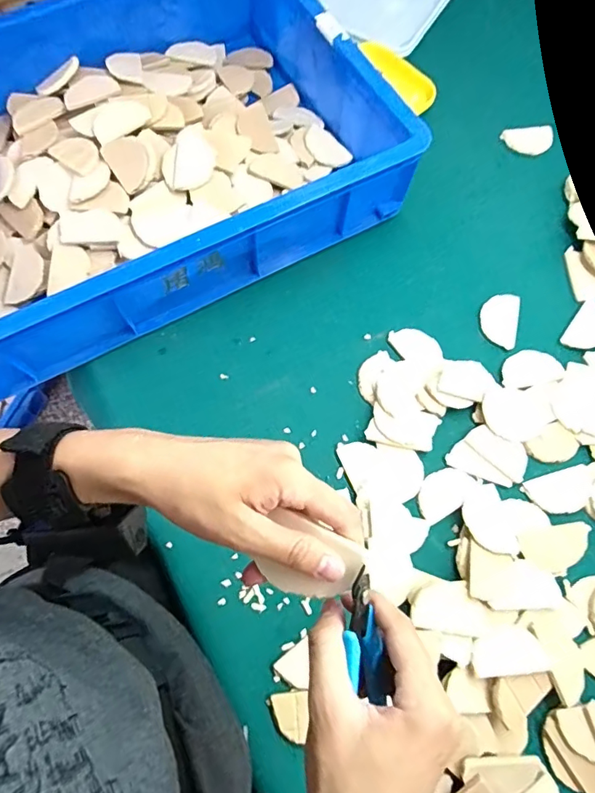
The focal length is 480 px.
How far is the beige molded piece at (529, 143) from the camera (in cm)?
67.9
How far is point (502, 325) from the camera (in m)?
0.584
